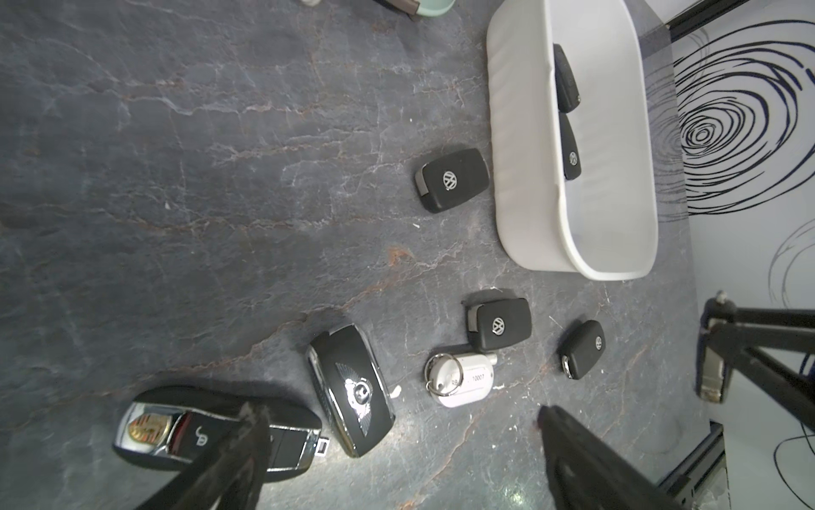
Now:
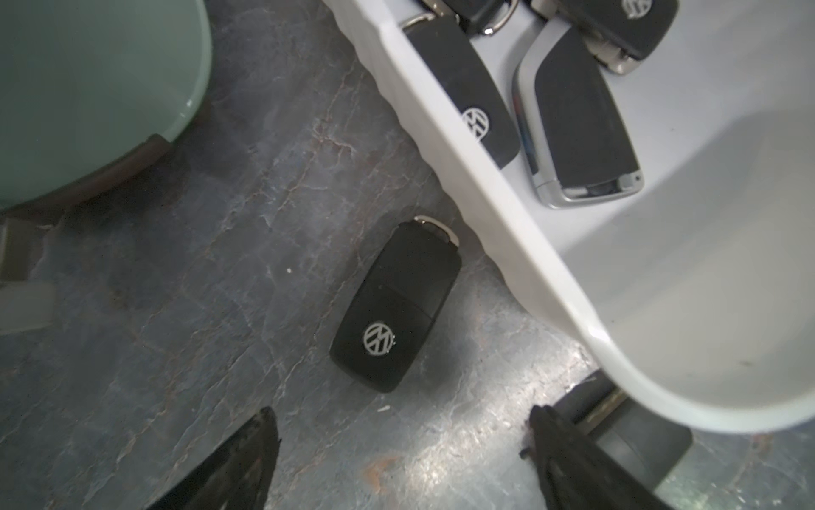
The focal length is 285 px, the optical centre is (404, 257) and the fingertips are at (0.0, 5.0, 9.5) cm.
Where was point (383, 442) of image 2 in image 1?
[407, 242]
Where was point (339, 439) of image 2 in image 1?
[387, 220]
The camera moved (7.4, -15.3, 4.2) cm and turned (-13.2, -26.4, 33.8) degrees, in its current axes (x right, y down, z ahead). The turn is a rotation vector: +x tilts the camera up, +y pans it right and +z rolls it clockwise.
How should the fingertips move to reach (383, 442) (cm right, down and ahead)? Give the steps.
Match in image 1: (407, 242)
Lens distortion: small
Without the rotation = (407, 242) rotated by (13.2, 26.4, -33.8) degrees = (512, 130)
Disparity in y = 130 - 442 = -312 px
Pixels from centre = 130 - 257 = -127 px
Depth = (focal length · move down - pixels from centre · move ahead) / disparity = (285 · (-15.3) - (-127) · 4.2) / (-312) = (-4360.5 - (-533.4)) / (-312) = -3827.1 / (-312) = 12.3 cm
Right of the camera ≈ -0.9 cm
Down from the camera ≈ 7.5 cm
Offset = (right, down, depth) - fingertips = (-0.9, 7.5, 12.3) - (0.0, 5.0, 9.5) = (-0.9, 2.5, 2.8) cm
Between the fingers? no
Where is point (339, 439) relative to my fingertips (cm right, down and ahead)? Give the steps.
Match in image 1: (387, 220)
Lens distortion: small
Without the rotation = (387, 220) rotated by (13.2, 26.4, -33.8) degrees = (478, 125)
Disparity in y = 125 - 439 = -314 px
Pixels from centre = 125 - 257 = -132 px
Depth = (focal length · move down - pixels from centre · move ahead) / disparity = (285 · (-15.3) - (-132) · 4.2) / (-314) = (-4360.5 - (-554.4)) / (-314) = -3806.1 / (-314) = 12.1 cm
Right of the camera ≈ -2.7 cm
Down from the camera ≈ 7.2 cm
Offset = (right, down, depth) - fingertips = (-2.7, 7.2, 12.1) - (0.0, 5.0, 9.5) = (-2.7, 2.2, 2.6) cm
Between the fingers? no
